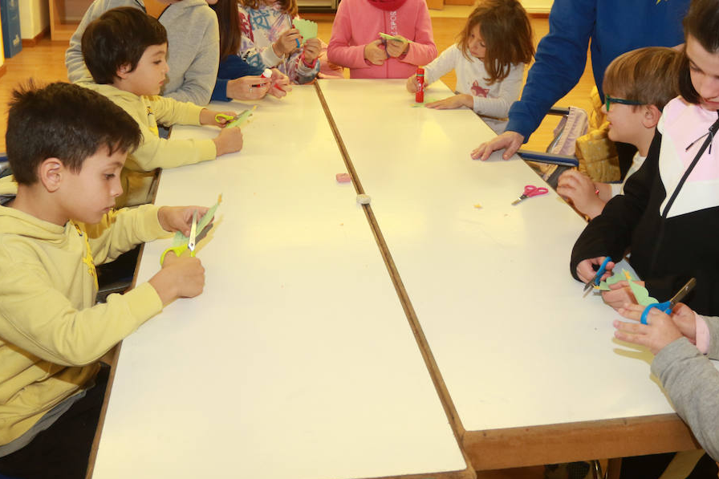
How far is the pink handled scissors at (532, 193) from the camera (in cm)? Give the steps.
Edges: (511, 203), (548, 190)
Real span parallel to the image plane ≈ 9.5 cm
Span in pixels = √((548 − 511)² + (203 − 190)²) = 39 px
Focal length ≈ 790 px
Distance = focal length × real span ÷ span in pixels = 790 × 9.5 ÷ 39 = 192.4 cm
